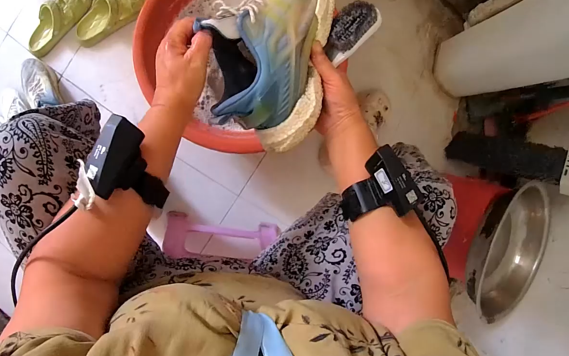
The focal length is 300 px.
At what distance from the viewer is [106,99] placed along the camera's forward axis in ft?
2.157

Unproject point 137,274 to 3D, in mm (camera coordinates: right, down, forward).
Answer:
(-172, 124, 316)

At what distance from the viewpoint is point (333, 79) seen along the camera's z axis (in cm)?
34.6

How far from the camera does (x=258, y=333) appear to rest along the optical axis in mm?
216

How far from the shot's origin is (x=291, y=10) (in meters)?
0.316

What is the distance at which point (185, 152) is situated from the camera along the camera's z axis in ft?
2.257

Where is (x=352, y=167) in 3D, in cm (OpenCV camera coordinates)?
(7.9, -1.1, 34.0)

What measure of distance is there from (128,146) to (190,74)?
0.332 feet

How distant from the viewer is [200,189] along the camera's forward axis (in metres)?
0.731

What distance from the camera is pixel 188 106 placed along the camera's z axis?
11.39 inches

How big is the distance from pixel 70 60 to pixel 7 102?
23.0 cm

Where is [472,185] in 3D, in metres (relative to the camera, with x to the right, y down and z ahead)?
(0.708, 0.053, 0.953)

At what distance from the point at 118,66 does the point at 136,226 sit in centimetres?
58.6

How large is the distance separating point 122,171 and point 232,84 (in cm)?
19.0

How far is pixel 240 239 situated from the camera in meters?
0.691

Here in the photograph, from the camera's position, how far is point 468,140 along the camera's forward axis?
935 mm
